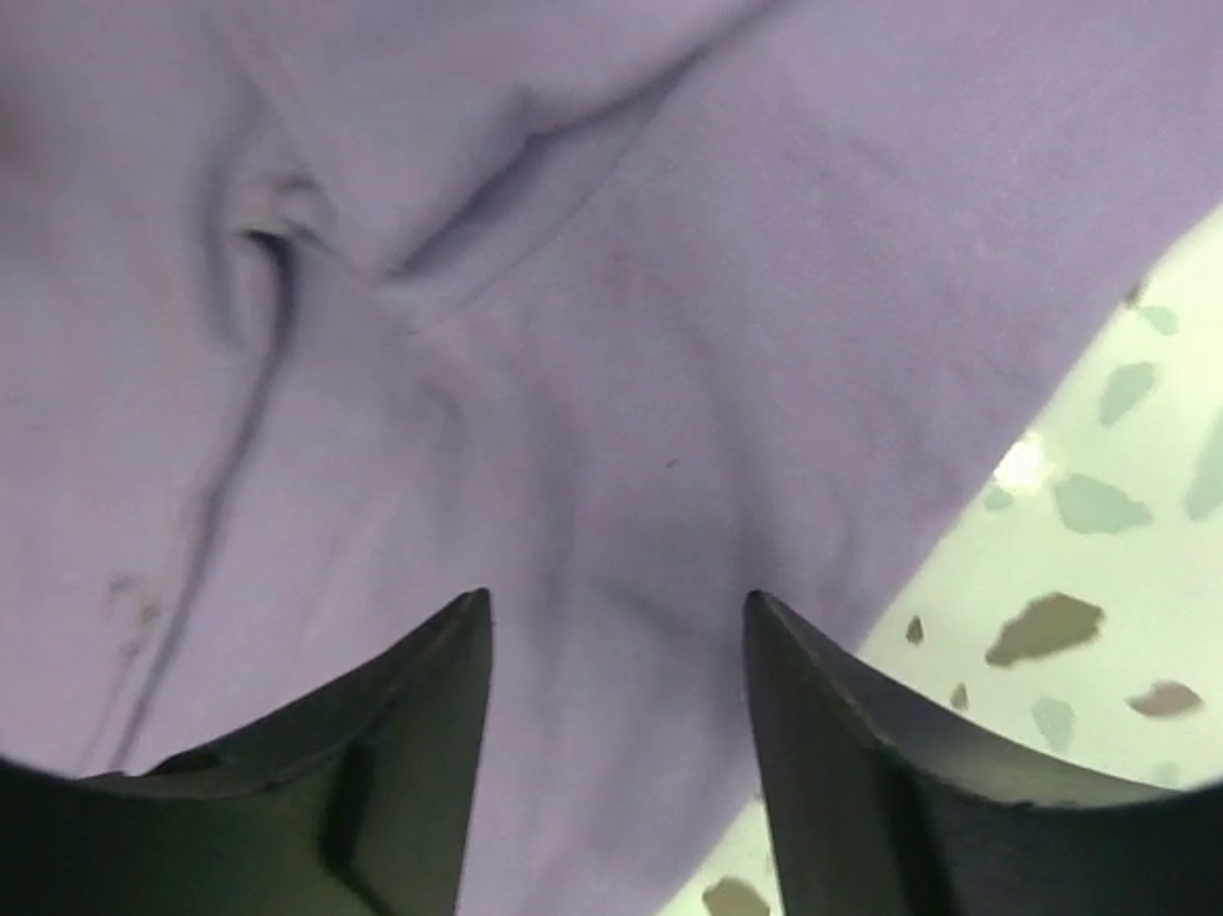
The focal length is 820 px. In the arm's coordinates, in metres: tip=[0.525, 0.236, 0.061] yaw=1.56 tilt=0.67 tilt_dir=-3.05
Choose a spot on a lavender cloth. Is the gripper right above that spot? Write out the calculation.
Lavender cloth: at (664, 307)
Going straight down, the gripper lands at: (629, 562)
Error right in the image ≈ 0.007 m
Error up in the image ≈ 0.055 m
Image right, in the arm's axes = (cos(yaw), sin(yaw)) = (cos(1.56), sin(1.56)) = (0.011, 1.000)
Image up, in the arm's axes = (-sin(yaw), cos(yaw)) = (-1.000, 0.011)
Move = error right × image right + error up × image up = 0.007 × (0.011, 1.000) + 0.055 × (-1.000, 0.011) = (-0.055, 0.008) m
New position = tip + move = (0.525, 0.236) + (-0.055, 0.008) = (0.470, 0.244) m
Length of the move = √((-0.055)² + 0.008²) = 0.056 m
Lined up (within 0.02 m)? 0.056 ≥ 0.02, so no
